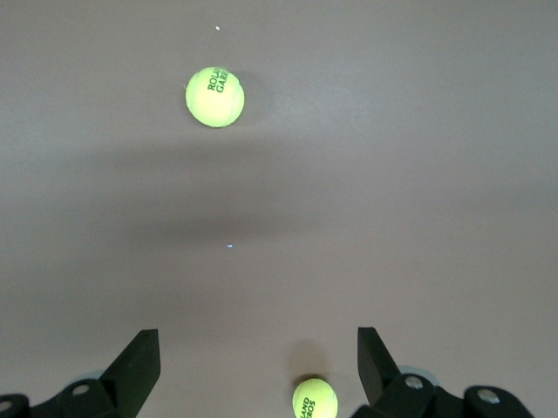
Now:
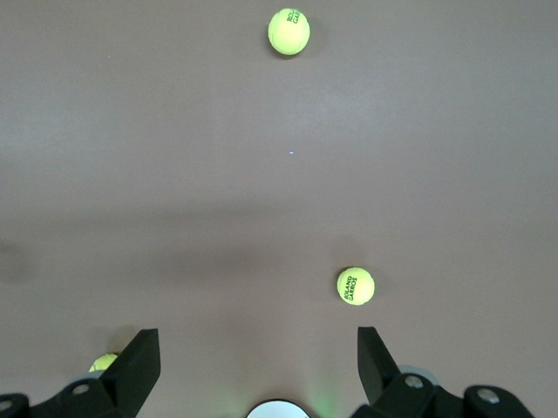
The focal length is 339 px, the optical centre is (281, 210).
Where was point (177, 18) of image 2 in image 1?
[61, 74]
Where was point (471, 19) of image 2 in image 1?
[460, 75]
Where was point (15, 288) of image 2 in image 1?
out of view
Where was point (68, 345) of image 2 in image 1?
out of view
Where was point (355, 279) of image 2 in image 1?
[313, 404]
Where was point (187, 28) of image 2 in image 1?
[78, 87]
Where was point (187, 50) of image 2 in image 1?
[79, 116]
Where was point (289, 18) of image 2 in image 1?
[210, 86]
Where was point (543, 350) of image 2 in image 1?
out of view
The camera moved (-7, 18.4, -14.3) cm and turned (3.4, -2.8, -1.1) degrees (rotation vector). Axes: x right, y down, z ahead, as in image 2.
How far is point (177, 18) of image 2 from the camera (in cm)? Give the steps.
Same point in image 1: (61, 74)
Lens distortion: small
Without the rotation = (61, 74) rotated by (-3.4, 2.8, 1.1) degrees = (91, 97)
Shift in x = 91 − 177 = -86 px
Pixels from centre = 91 − 281 = -190 px
Depth = (focal length × move right − pixels from centre × move ahead) ÷ shift = (339 × (-7) − (-190) × (-14.3)) ÷ (-86) = (-2373 − 2717) ÷ (-86) = -5090 ÷ (-86) = 59.2 cm
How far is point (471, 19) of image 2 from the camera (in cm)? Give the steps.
Same point in image 1: (460, 75)
Lens distortion: small
Without the rotation = (460, 75) rotated by (-3.4, 2.8, 1.1) degrees = (480, 98)
Shift in y = 98 − 19 = 79 px
Pixels from centre = 98 − 210 = -112 px
Depth = (focal length × move down − pixels from centre × move ahead) ÷ shift = (339 × 18.4 − (-112) × (-14.3)) ÷ 79 = (6237.6 − 1601.6) ÷ 79 = 4636 ÷ 79 = 58.7 cm
